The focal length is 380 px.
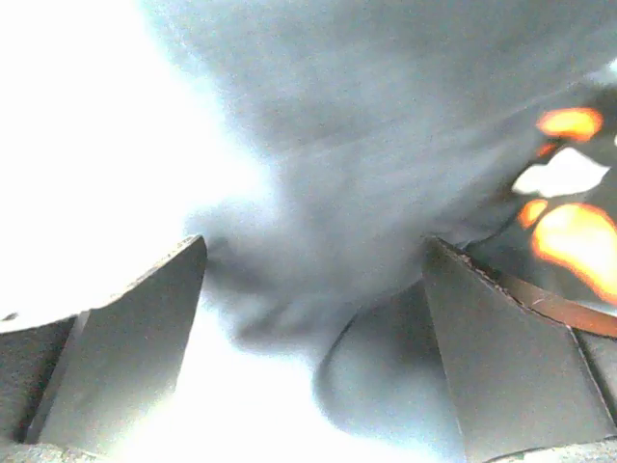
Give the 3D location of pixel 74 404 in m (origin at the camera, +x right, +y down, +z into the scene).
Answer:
(-0.048, 0.035, 0.073)

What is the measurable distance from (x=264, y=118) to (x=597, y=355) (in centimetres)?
10.7

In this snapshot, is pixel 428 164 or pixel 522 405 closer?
pixel 522 405

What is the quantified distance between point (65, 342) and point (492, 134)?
13.9cm

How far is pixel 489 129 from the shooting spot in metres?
0.13

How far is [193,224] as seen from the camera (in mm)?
138

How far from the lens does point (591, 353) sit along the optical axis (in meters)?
0.06

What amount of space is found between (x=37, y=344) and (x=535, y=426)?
0.328ft

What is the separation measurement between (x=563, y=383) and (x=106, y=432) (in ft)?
0.32

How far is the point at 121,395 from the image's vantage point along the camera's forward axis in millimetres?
91

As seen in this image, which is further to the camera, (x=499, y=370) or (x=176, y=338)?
(x=176, y=338)

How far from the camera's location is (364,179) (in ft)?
0.45

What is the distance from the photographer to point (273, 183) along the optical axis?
13.4 centimetres

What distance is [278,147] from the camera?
5.09 inches

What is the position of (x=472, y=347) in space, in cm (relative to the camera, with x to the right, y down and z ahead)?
(4.7, 3.6, 11.2)

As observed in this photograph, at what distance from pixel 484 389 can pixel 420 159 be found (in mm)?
77

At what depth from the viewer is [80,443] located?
0.07 meters

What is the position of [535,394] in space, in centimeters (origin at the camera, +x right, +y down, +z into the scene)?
(4.7, 3.6, 8.0)

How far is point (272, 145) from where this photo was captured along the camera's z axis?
129 millimetres

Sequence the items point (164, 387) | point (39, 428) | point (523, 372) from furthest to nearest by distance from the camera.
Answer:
point (164, 387) > point (523, 372) > point (39, 428)

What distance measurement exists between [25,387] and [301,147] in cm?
9.7

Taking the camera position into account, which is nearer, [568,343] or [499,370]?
[568,343]

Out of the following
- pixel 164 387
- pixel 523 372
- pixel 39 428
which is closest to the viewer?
pixel 39 428
